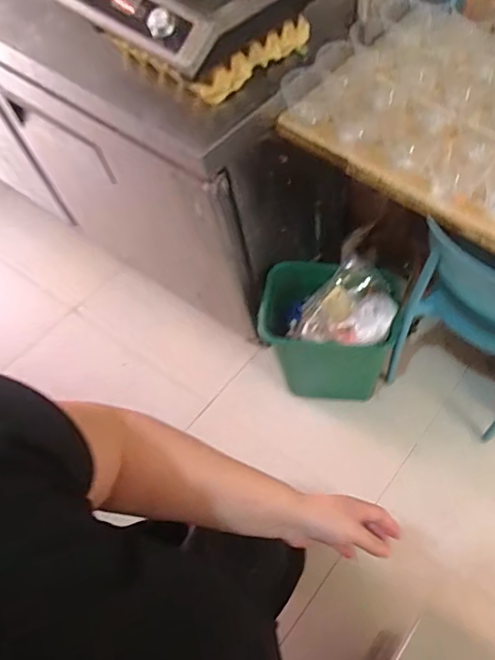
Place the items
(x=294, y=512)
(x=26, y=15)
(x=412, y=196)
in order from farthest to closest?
(x=26, y=15)
(x=412, y=196)
(x=294, y=512)

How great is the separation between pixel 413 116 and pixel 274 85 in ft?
0.843

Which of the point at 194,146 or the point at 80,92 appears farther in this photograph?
the point at 80,92

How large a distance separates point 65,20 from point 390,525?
44.51 inches

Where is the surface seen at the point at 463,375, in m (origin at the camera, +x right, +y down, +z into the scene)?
(0.676, 0.146, 1.402)

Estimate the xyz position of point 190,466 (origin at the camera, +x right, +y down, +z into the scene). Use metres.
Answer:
(-0.047, 0.135, 0.481)

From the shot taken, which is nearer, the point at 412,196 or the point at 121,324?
the point at 412,196

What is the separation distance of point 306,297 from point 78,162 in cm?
57.6

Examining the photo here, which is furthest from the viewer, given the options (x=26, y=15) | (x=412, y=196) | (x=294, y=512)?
(x=26, y=15)

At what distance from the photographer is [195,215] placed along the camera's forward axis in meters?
1.102

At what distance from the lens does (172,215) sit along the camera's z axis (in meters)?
1.169

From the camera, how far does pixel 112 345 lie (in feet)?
5.448

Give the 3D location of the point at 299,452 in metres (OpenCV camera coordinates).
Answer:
(0.171, 0.380, 1.447)

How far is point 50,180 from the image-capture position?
1.502 meters

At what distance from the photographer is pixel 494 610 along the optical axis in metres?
1.014

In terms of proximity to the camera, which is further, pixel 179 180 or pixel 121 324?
pixel 121 324

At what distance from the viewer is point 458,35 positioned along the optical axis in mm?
1032

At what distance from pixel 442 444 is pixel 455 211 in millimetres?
765

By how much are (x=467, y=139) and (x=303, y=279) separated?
0.504 m

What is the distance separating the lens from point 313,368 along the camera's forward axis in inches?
57.66

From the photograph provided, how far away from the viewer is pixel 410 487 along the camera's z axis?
1.310 m

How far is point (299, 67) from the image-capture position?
1.021m

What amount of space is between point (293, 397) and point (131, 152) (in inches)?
29.86
